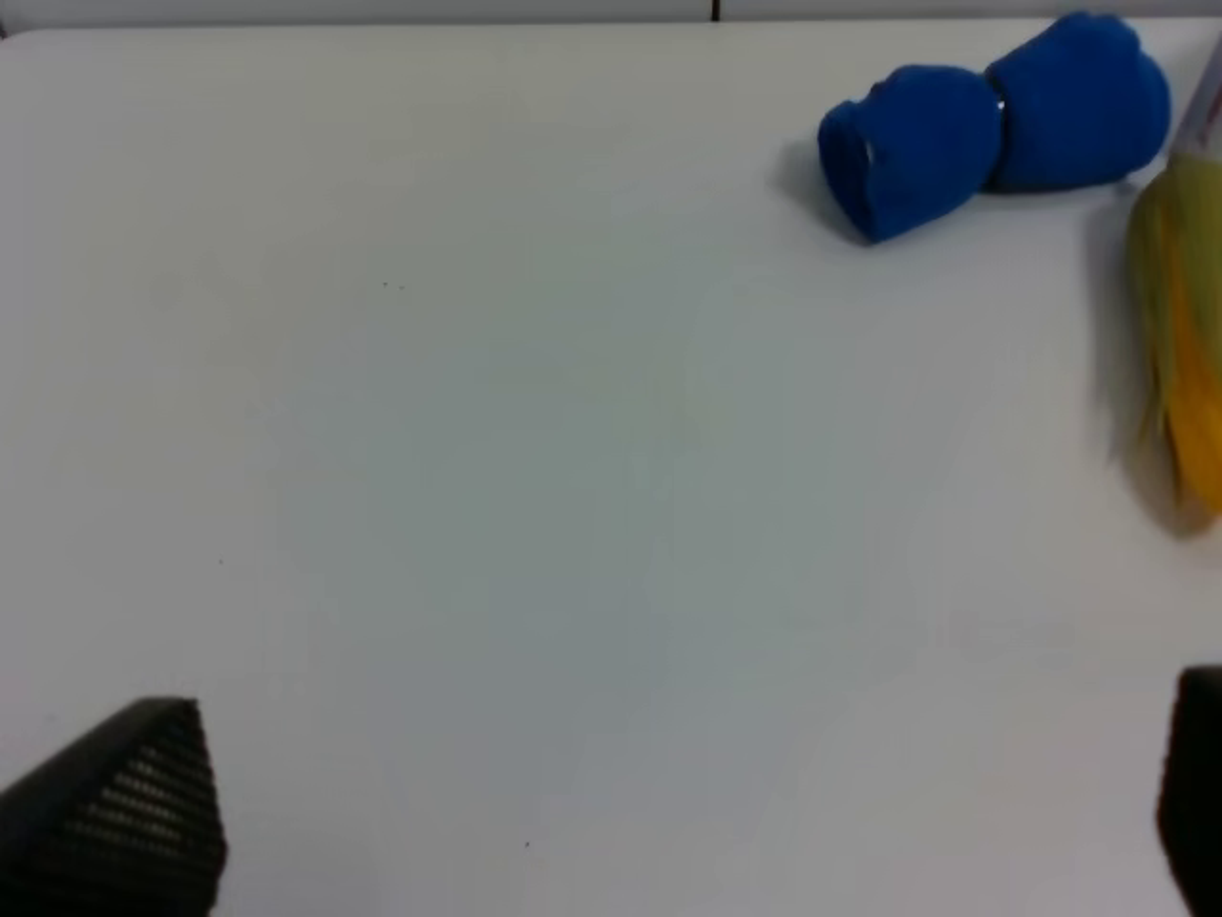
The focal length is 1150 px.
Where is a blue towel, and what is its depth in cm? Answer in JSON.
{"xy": [1072, 109], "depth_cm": 56.2}
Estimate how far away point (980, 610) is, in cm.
43.6
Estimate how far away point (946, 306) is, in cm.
54.2
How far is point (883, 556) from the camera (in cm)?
45.0
